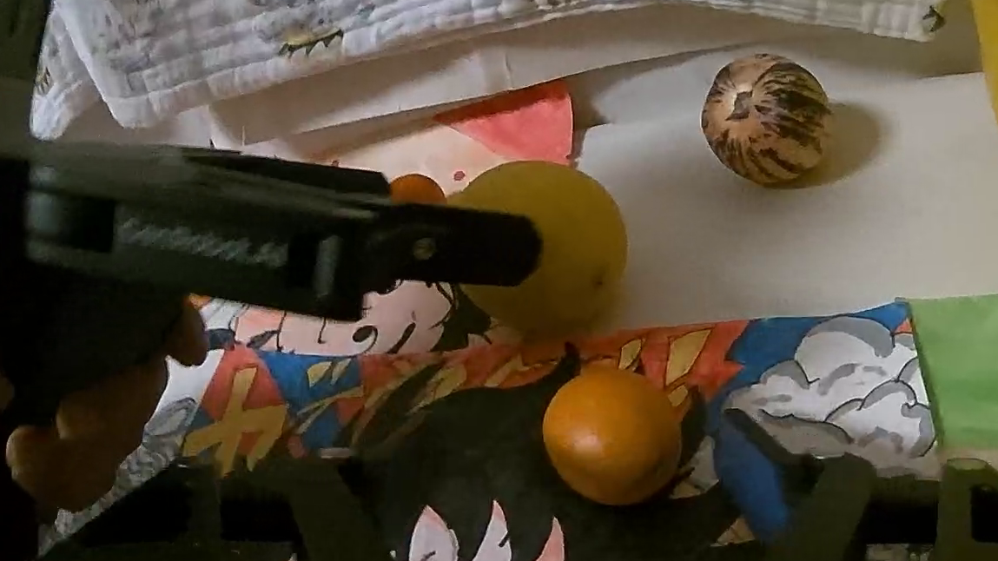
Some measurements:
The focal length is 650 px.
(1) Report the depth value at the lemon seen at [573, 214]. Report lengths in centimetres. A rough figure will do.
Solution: Its depth is about 20 centimetres.
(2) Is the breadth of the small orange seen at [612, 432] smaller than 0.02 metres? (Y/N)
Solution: N.
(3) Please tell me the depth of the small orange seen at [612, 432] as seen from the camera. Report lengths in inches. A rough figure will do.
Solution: Roughly 6 inches from the viewpoint.
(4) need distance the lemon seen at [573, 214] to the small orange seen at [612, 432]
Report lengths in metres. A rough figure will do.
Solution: They're about 0.07 metres apart.
